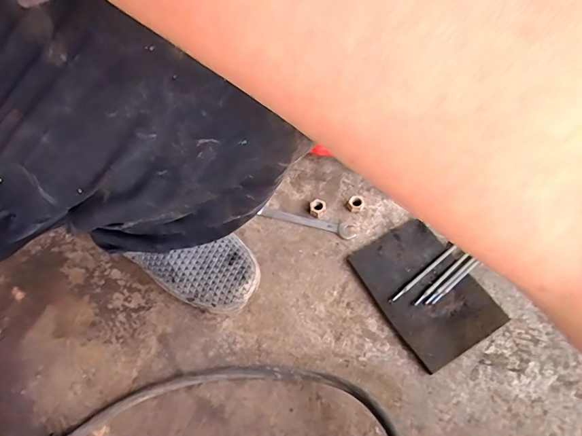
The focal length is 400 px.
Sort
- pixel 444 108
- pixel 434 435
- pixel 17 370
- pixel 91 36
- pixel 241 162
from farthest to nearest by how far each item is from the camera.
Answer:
pixel 17 370 > pixel 434 435 > pixel 241 162 > pixel 91 36 > pixel 444 108

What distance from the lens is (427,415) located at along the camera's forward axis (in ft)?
1.471

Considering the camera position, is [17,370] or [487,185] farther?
[17,370]

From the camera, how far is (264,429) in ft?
1.466

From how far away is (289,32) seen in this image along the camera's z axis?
0.076 m

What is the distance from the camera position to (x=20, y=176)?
0.191m

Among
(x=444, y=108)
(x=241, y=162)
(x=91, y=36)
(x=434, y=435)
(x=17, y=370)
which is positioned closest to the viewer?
(x=444, y=108)

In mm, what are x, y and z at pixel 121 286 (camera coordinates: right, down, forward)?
(-224, 91, 532)

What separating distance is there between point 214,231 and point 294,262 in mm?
216

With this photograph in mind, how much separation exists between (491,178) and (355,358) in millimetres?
439

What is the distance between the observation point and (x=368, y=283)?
1.704 feet

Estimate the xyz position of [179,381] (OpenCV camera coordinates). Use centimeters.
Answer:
(-12.9, 18.8, 46.3)

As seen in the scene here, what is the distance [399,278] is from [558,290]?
0.417 metres

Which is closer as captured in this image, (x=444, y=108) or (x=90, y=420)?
(x=444, y=108)

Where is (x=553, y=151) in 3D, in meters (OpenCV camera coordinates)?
(0.051, -0.013, 0.078)

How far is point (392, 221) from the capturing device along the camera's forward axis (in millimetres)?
564

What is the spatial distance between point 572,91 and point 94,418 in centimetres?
52.5

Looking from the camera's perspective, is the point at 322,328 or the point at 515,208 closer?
the point at 515,208

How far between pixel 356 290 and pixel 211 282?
0.186m

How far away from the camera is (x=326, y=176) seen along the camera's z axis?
60.2 centimetres

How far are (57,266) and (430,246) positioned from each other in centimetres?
50.4

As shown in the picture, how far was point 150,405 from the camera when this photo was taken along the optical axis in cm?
46.2

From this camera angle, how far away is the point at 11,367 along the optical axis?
489mm
